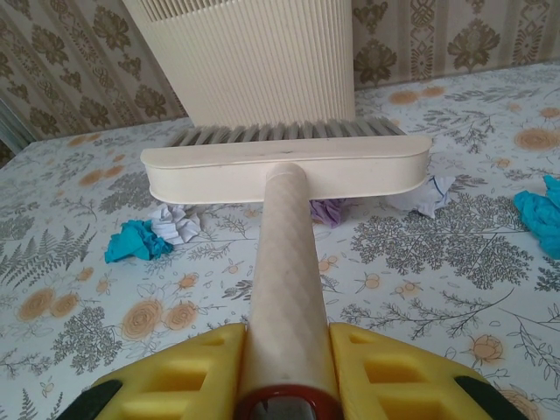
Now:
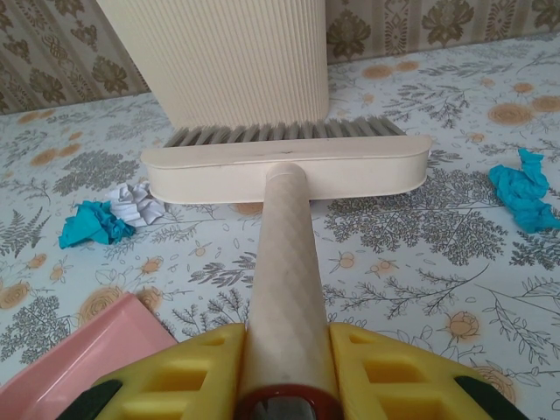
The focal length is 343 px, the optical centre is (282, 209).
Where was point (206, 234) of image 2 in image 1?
[238, 252]
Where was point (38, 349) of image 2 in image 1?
[86, 355]
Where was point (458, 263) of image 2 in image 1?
[483, 287]
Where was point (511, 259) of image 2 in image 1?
[536, 284]
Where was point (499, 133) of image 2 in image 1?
[525, 158]
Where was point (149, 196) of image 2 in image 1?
[186, 215]
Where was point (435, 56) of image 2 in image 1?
[460, 81]
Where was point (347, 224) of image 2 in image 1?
[373, 246]
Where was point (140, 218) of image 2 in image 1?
[178, 236]
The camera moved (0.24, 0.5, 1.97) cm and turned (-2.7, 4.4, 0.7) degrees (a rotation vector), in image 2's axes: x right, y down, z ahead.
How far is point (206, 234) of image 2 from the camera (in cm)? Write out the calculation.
Same point in image 1: (238, 252)
Lens distortion: small
Without the rotation = (238, 252) rotated by (2.7, -4.4, -0.7) degrees = (212, 237)
Parallax in x = 212 - 206 = 6 px, too small to triangulate
Depth: about 33.3 cm
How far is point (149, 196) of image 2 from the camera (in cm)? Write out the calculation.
Same point in image 1: (186, 215)
Lens distortion: small
Without the rotation = (186, 215) rotated by (2.7, -4.4, -0.7) degrees = (157, 200)
Parallax in x = 157 - 149 = 8 px, too small to triangulate
Depth: about 38.7 cm
